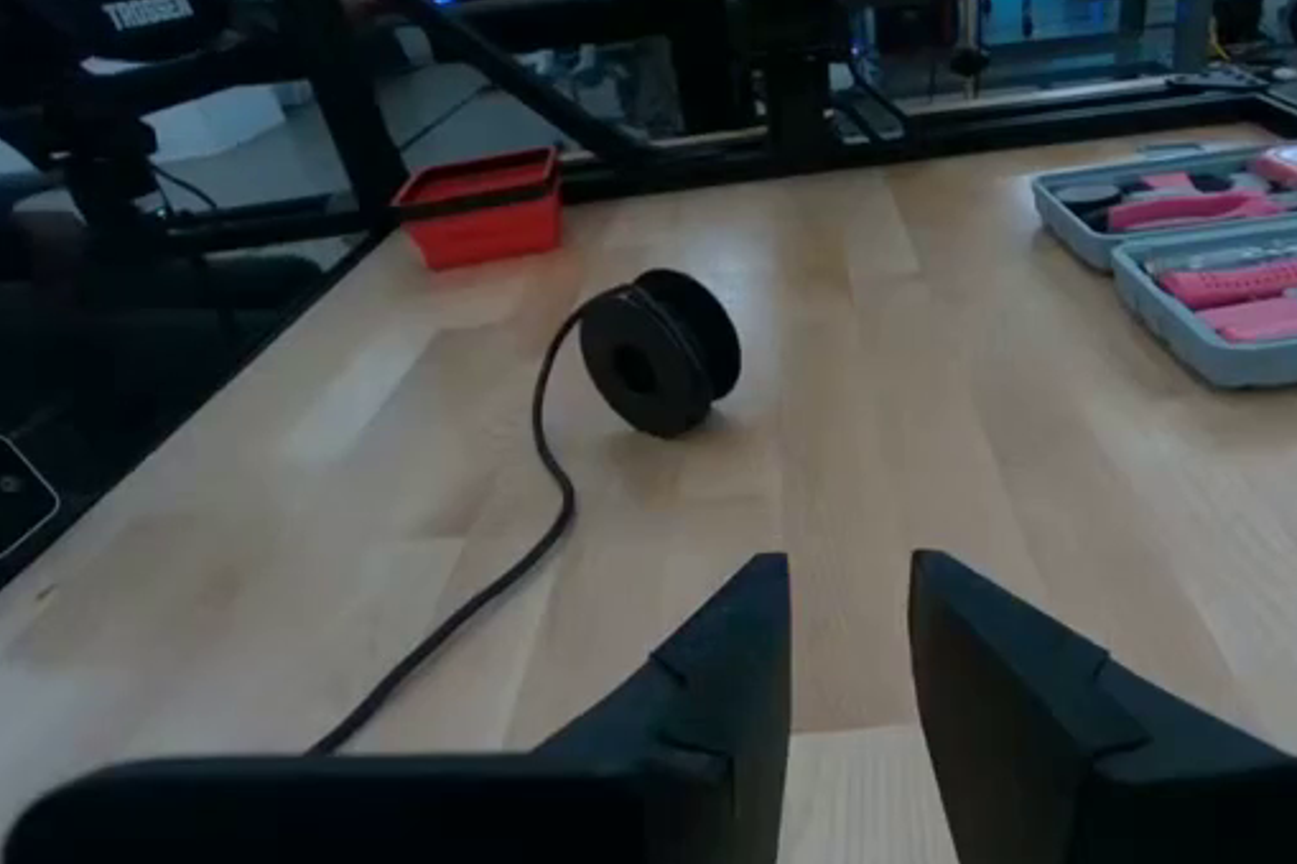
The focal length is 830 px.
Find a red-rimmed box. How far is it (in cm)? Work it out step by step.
Pixel: (480, 215)
Edge pixels: (404, 224), (557, 196)
Apparent span = sqrt((557 - 404)**2 + (224 - 196)**2) = 156 px
Real span ~ 11.0 cm
Depth = focal length * real span / apparent span = 830 * 11.0 / 156 = 58.5 cm
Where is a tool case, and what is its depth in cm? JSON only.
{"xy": [1193, 159], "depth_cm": 54.6}
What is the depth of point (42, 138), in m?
0.67
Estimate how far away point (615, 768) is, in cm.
3.5
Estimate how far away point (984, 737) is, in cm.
7.8
